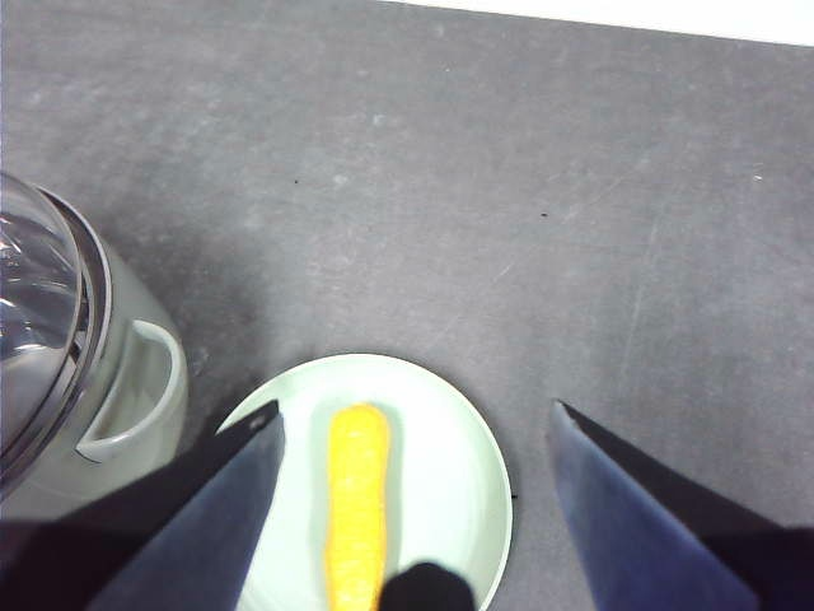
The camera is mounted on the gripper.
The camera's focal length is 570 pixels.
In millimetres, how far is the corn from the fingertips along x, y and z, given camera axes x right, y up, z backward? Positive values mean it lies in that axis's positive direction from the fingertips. [-34, -92, -205]
